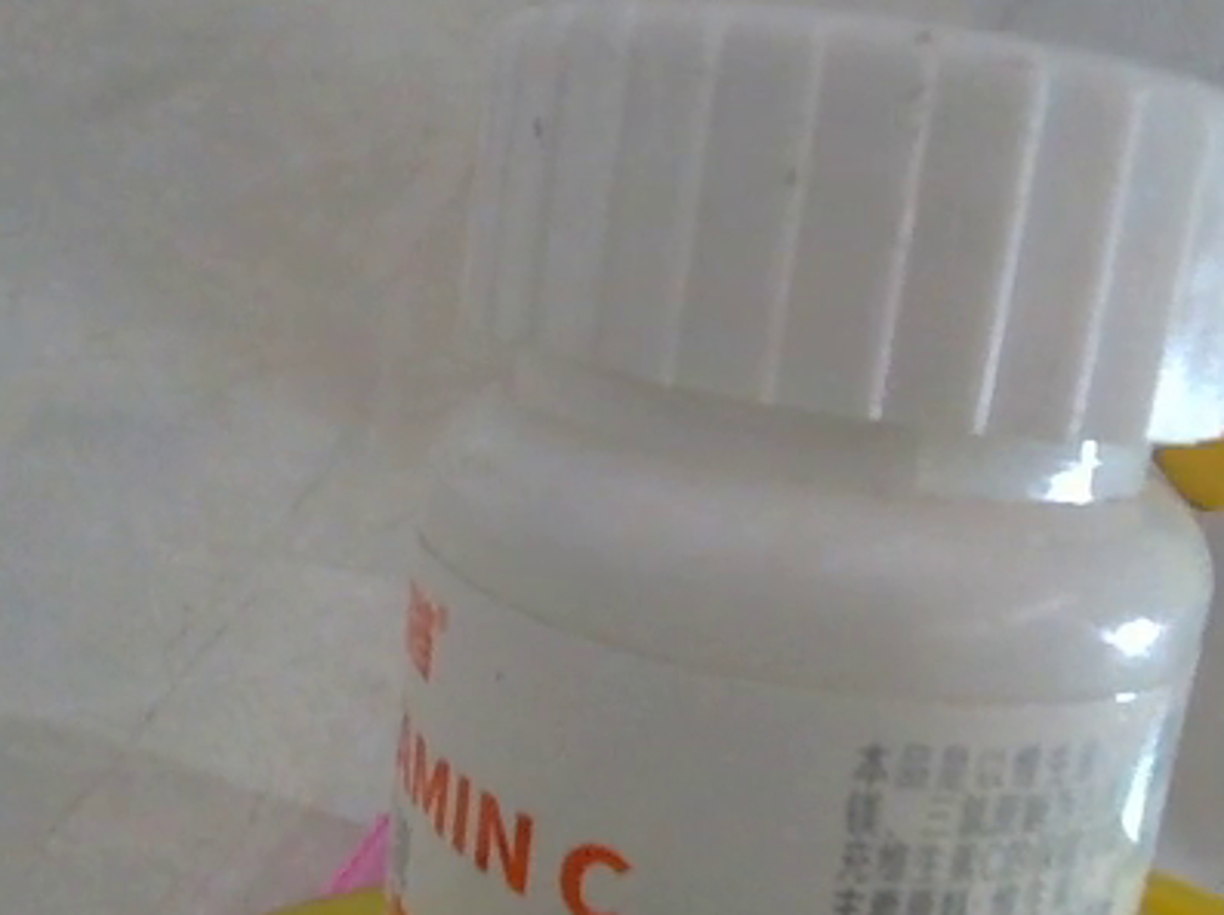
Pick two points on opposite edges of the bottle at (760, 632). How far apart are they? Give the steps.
Physical size ≈ 4.2 cm
Edges: (415, 577), (1185, 701)
Apparent size = sqrt((1185 - 415)^2 + (701 - 577)^2) = 780 px
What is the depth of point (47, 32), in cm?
33.3
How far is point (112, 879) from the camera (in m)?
0.248
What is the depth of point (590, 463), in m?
0.060
